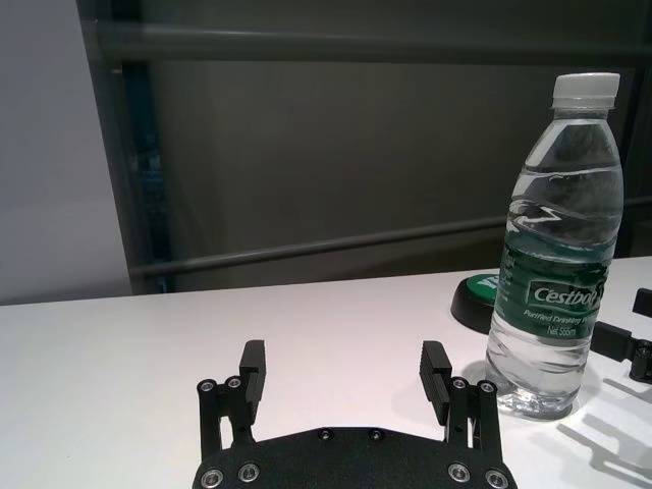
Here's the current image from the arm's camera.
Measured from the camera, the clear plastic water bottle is twenty-three centimetres away.
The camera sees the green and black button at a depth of thirty-nine centimetres.
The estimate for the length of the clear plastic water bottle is twenty-two centimetres.
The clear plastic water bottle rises twenty-two centimetres from the table.
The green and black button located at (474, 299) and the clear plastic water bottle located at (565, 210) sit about eighteen centimetres from each other.
